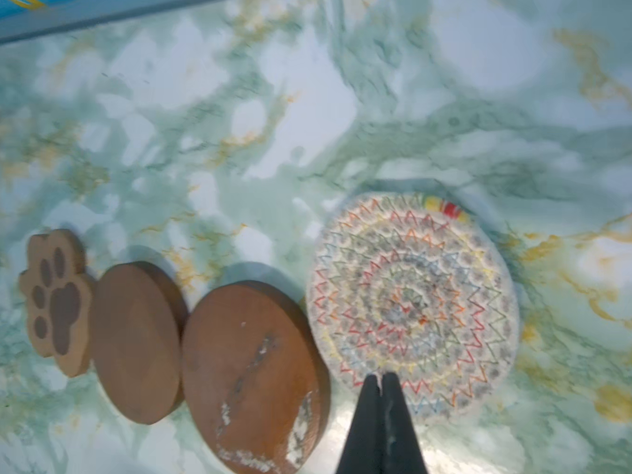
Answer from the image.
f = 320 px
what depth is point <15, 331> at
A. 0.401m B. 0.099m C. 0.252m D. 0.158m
A
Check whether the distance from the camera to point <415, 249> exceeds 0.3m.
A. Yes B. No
B
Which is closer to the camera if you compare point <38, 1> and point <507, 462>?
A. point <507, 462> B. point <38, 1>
A
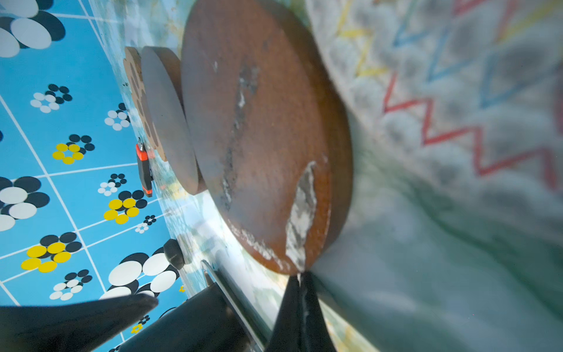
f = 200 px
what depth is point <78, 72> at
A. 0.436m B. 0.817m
A
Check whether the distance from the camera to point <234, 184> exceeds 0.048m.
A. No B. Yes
B
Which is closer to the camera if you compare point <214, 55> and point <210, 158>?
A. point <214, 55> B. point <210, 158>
A
